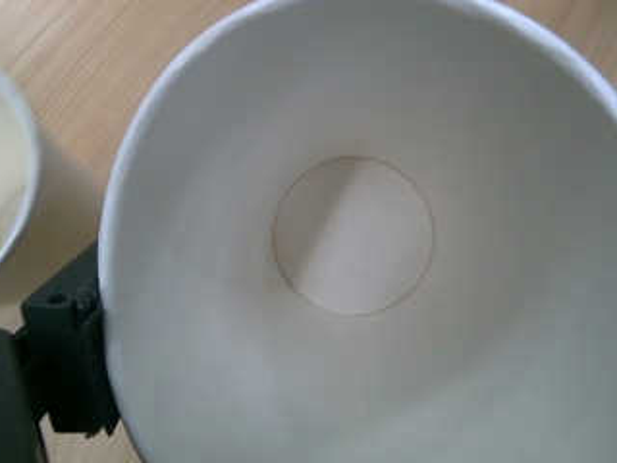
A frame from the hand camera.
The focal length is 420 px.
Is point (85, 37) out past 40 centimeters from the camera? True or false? false
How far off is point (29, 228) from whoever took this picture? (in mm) 118 millimeters
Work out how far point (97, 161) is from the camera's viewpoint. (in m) 0.188 meters
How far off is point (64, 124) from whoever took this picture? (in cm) 18.9 centimeters
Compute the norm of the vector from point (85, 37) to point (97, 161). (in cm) 6.3 centimeters
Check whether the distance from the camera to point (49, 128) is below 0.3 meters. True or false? true
